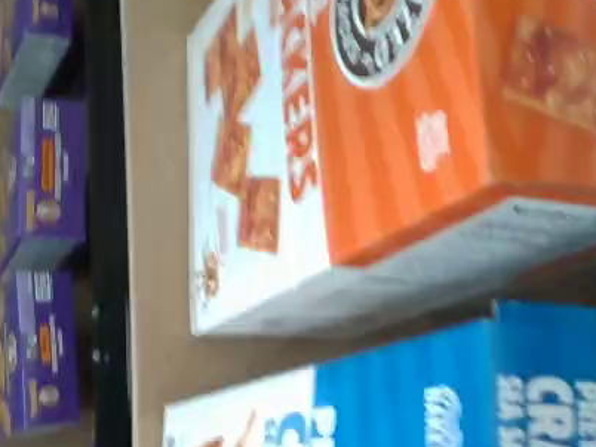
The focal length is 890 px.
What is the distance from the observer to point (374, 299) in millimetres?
304

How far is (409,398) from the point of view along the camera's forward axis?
0.202 metres

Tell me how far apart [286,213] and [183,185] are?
112 millimetres

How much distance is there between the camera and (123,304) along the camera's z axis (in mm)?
397

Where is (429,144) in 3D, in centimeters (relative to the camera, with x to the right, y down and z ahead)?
(3.2, -1.9, 21.6)

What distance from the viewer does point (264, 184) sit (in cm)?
30.7

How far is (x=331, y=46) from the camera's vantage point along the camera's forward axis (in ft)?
0.875

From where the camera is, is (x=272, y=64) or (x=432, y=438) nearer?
(x=432, y=438)

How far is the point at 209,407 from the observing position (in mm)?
314

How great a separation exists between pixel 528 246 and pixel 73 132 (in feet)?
2.178

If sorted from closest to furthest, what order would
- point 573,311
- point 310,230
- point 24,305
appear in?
1. point 573,311
2. point 310,230
3. point 24,305

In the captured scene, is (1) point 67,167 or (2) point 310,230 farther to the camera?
(1) point 67,167

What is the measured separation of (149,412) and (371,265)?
0.461 ft

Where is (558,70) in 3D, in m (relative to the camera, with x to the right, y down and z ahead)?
(0.061, -0.036, 0.208)

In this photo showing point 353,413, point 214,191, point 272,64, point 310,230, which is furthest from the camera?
point 214,191

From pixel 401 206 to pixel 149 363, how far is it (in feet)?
0.563

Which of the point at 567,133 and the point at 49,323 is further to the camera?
the point at 49,323

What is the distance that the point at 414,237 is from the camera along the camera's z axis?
23.3 centimetres

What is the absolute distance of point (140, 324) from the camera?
0.366 meters

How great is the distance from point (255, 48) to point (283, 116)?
4.1 centimetres

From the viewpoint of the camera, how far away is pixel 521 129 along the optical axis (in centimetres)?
19.9

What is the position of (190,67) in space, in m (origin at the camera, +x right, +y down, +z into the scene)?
(-0.047, -0.069, 0.401)

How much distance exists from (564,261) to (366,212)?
0.065 m
